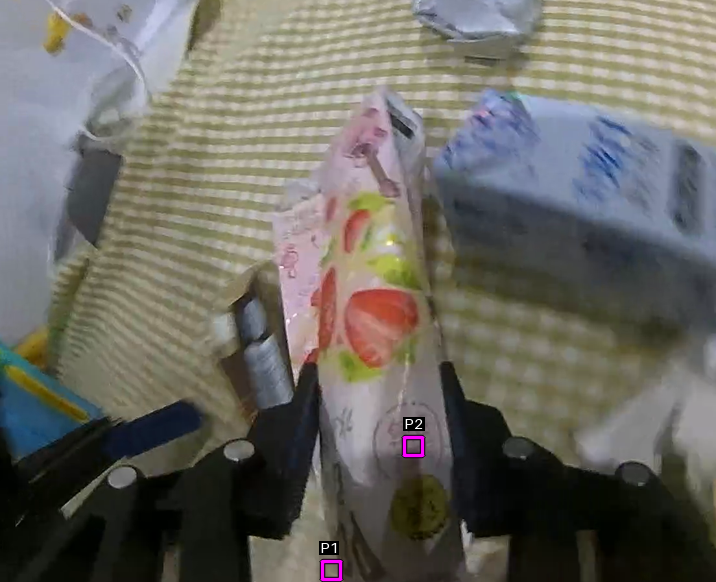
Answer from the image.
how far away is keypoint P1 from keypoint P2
11.4 cm.
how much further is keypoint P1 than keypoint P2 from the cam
6.4 cm.
